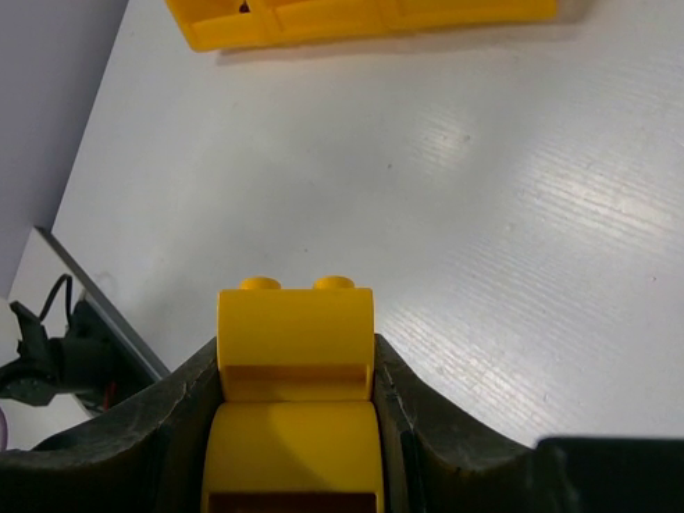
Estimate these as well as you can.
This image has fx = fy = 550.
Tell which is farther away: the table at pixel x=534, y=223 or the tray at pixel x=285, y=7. The tray.
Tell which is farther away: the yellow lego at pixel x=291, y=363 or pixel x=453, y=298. Pixel x=453, y=298.
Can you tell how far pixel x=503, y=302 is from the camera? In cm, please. 35.0 centimetres.
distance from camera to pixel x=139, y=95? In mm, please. 661 millimetres.
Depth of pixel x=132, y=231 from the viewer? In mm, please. 634 millimetres.
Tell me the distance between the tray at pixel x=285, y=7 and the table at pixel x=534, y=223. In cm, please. 26.5 centimetres.
